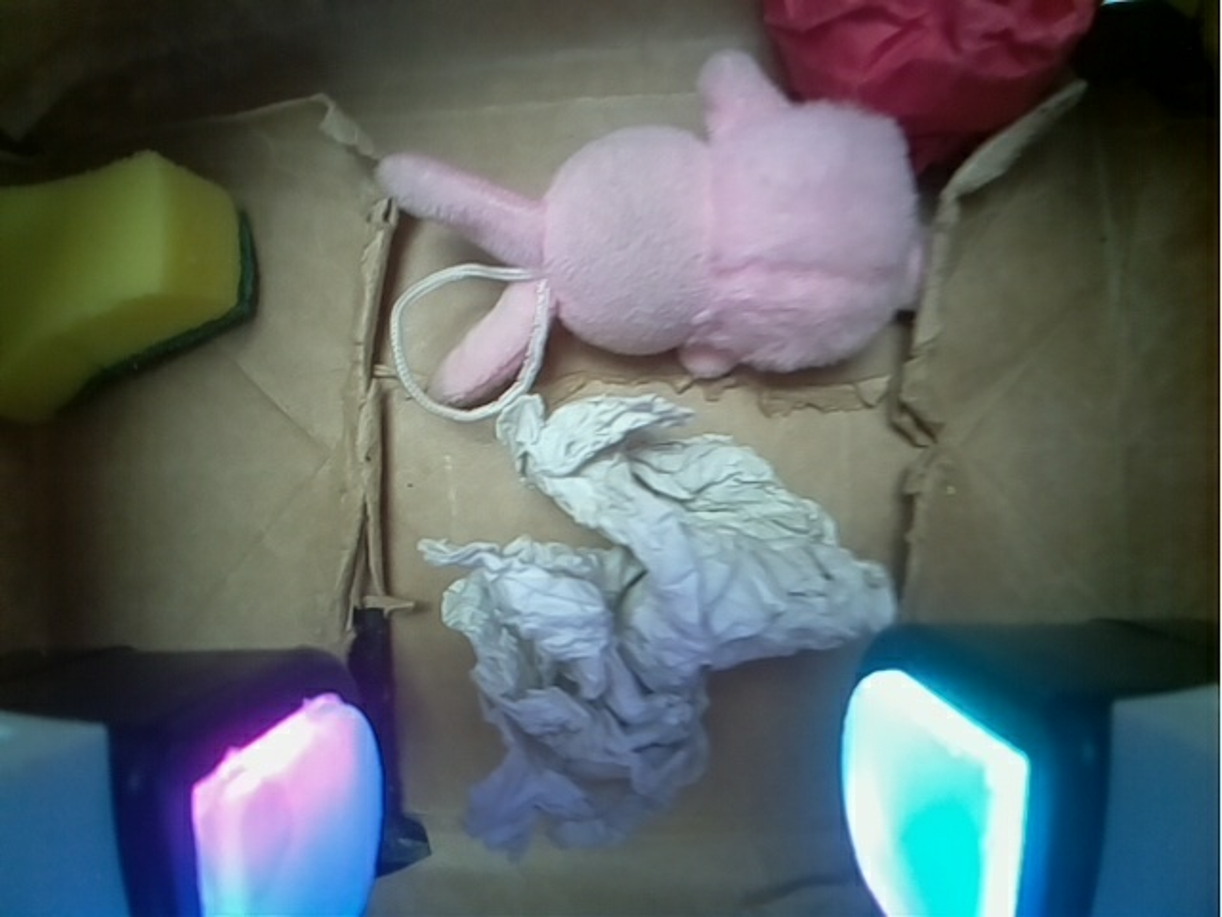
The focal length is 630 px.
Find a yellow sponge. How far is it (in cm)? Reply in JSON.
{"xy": [107, 276], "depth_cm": 10.6}
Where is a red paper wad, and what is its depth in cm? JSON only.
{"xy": [919, 56], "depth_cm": 8.6}
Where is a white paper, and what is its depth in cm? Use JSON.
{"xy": [640, 600], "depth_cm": 9.1}
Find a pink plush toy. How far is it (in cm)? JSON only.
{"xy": [734, 249], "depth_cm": 9.5}
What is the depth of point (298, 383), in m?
0.131
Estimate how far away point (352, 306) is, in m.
0.128
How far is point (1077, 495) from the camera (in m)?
0.121
